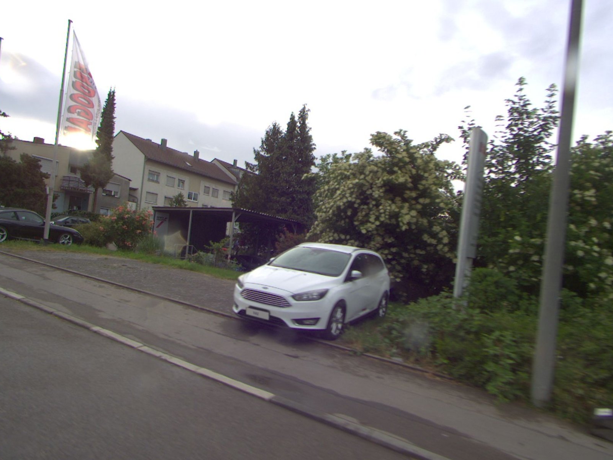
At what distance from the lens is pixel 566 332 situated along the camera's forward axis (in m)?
5.76

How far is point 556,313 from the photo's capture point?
428cm

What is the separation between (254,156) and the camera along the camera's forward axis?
32.4 m

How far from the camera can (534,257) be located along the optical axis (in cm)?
825

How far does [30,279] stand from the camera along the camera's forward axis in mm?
7713

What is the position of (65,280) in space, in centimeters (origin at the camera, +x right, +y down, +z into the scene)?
(-528, 107, 800)

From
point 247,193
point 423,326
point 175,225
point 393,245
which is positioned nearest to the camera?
point 423,326

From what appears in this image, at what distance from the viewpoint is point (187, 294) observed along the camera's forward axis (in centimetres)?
807

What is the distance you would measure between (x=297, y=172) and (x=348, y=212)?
1928cm

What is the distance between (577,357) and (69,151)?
38949 millimetres

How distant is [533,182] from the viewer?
9.02m

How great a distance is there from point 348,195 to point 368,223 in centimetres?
102

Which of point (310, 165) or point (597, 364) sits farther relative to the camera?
point (310, 165)

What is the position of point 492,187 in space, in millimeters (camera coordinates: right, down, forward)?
(4293, -942, 9007)

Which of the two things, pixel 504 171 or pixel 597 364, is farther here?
pixel 504 171

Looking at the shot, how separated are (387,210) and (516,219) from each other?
326 cm

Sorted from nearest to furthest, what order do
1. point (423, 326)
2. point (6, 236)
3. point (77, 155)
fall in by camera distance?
point (423, 326) < point (6, 236) < point (77, 155)

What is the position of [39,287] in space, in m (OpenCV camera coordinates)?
(-5.24, 1.07, 7.11)

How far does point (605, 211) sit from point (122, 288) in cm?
1061

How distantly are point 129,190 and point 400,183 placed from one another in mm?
36258

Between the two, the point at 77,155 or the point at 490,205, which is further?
the point at 77,155

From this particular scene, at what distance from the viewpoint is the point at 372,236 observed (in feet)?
37.5

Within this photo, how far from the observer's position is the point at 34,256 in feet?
36.0
